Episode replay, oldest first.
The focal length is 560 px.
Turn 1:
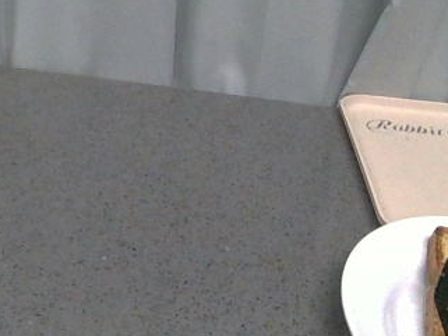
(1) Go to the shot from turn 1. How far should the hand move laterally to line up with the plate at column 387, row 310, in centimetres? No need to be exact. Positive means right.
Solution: +16
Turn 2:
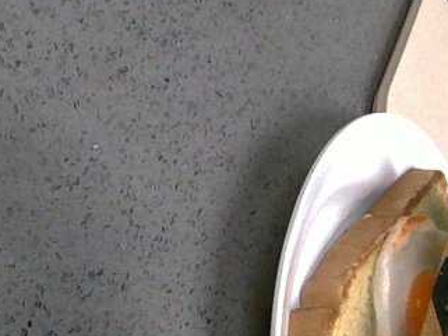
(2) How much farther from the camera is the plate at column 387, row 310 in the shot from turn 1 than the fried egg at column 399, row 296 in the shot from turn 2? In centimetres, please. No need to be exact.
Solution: 13
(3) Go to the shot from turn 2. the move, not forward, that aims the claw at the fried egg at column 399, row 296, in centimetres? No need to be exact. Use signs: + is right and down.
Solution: +11, +11
